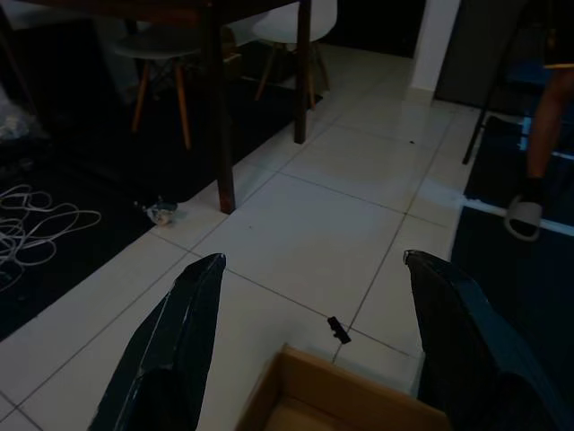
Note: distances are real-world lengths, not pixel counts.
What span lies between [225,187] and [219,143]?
15.8cm

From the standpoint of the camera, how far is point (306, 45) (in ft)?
4.577

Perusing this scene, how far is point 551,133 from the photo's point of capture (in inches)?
45.61

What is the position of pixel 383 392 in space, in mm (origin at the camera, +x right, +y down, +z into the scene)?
(171, 312, 643)

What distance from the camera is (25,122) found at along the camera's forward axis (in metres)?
1.385

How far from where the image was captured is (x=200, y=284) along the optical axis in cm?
9.1

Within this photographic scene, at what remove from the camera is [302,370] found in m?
0.701

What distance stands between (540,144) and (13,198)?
1.810 metres

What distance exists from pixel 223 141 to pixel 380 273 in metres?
0.609

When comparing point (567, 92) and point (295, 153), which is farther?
point (295, 153)

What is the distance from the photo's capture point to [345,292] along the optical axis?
1.018 meters

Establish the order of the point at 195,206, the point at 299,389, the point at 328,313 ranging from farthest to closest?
the point at 195,206 > the point at 328,313 > the point at 299,389

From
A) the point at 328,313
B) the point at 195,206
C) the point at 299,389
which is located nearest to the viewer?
the point at 299,389

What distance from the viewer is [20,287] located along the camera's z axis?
3.314ft

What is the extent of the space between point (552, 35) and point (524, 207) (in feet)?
1.795

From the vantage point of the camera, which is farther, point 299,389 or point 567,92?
point 567,92

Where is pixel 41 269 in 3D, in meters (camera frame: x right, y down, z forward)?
(-0.716, 0.156, 1.060)

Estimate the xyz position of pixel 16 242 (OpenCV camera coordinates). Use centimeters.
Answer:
(-84.6, 8.2, 113.7)

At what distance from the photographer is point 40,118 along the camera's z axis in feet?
4.694

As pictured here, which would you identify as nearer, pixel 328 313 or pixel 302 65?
pixel 328 313

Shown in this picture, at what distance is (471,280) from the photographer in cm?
8.6

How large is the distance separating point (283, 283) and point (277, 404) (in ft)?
1.107

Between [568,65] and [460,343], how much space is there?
1369mm
